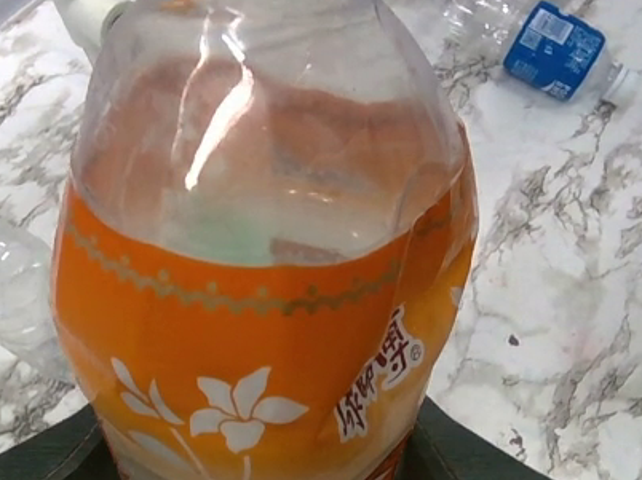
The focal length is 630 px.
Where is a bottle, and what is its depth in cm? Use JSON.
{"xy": [269, 222], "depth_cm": 6.7}
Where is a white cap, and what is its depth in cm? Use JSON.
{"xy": [620, 94], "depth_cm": 55.4}
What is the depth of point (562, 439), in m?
0.47
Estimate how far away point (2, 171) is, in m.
0.56
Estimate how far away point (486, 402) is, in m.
0.48
